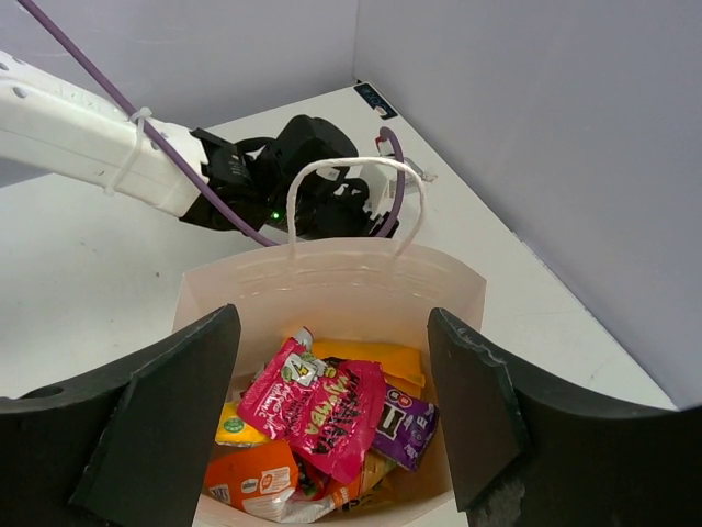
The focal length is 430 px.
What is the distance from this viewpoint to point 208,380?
0.12 metres

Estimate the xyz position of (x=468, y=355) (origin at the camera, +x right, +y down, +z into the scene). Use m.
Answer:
(0.028, 0.020, 0.101)

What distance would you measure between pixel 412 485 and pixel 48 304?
0.49 m

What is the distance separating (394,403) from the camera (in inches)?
13.23

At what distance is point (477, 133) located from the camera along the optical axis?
26.10 inches

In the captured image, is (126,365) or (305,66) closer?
(126,365)

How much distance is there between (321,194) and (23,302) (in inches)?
16.26

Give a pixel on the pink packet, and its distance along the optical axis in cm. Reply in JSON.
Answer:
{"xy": [318, 402], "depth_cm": 32.4}

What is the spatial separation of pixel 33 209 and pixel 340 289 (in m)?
0.54

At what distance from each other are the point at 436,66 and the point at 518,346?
1.462ft

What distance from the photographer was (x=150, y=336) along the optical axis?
522mm

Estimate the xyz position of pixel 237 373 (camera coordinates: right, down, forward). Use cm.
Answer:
(-11.5, 10.4, 43.2)

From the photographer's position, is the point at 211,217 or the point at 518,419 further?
the point at 211,217

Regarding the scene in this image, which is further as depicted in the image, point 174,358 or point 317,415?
point 317,415

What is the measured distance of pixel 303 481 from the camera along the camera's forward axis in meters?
0.33

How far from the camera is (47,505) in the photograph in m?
0.06

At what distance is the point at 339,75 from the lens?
0.85 metres

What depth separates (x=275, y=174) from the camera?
0.40m
